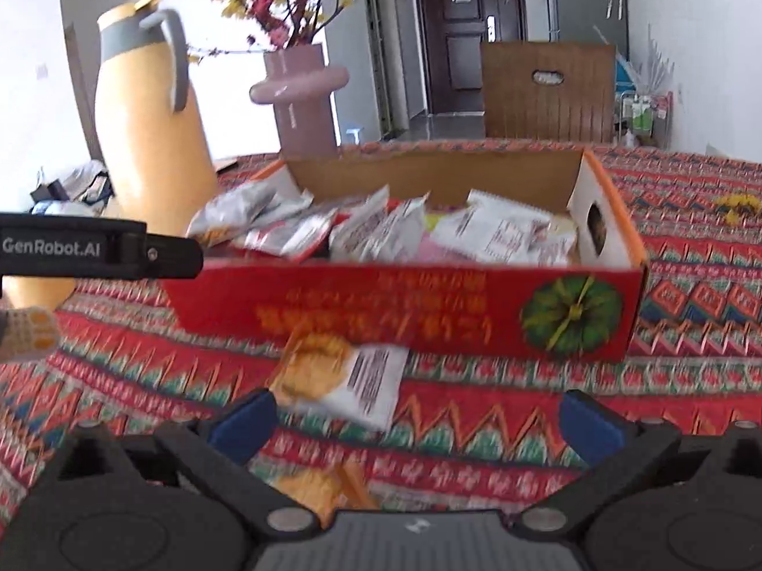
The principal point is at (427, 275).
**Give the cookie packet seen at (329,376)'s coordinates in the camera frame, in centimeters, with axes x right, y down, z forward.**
(-5.0, 4.7, 23.5)

